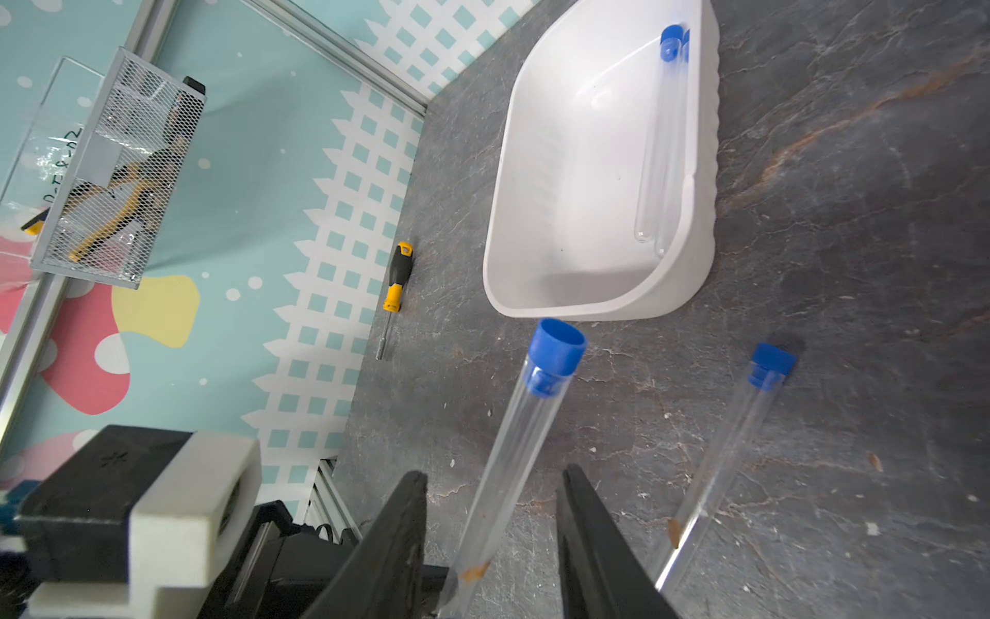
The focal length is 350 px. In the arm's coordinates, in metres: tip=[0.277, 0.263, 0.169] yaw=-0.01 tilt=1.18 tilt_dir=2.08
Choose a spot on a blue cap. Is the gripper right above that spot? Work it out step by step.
Blue cap: pixel (771, 359)
Spot straight below the gripper: (718, 496)
Error right in the picture ≈ 0.043 m
Error up in the picture ≈ 0.057 m
Picture right, in the arm's axes = (cos(yaw), sin(yaw)) = (cos(-0.01), sin(-0.01)) = (1.000, -0.010)
Picture up, in the arm's axes = (-sin(yaw), cos(yaw)) = (0.010, 1.000)
Move = error right × picture right + error up × picture up = 0.043 × (1.000, -0.010) + 0.057 × (0.010, 1.000) = (0.044, 0.057) m
New position = tip + move = (0.277, 0.263) + (0.044, 0.057) = (0.321, 0.320) m
Distance to move = √(0.044² + 0.057²) = 0.072 m
Lined up (within 0.02 m)? 0.072 ≥ 0.02, so no
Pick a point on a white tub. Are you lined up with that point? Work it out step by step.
White tub: pixel (568, 265)
Spot straight below the gripper: (718, 496)
Error right in the picture ≈ -0.073 m
Error up in the picture ≈ 0.167 m
Picture right, in the arm's axes = (cos(yaw), sin(yaw)) = (cos(-0.01), sin(-0.01)) = (1.000, -0.010)
Picture up, in the arm's axes = (-sin(yaw), cos(yaw)) = (0.010, 1.000)
Move = error right × picture right + error up × picture up = -0.073 × (1.000, -0.010) + 0.167 × (0.010, 1.000) = (-0.071, 0.168) m
New position = tip + move = (0.277, 0.263) + (-0.071, 0.168) = (0.206, 0.431) m
Distance to move = √((-0.071)² + 0.168²) = 0.182 m
Lined up (within 0.02 m)? 0.182 ≥ 0.02, so no
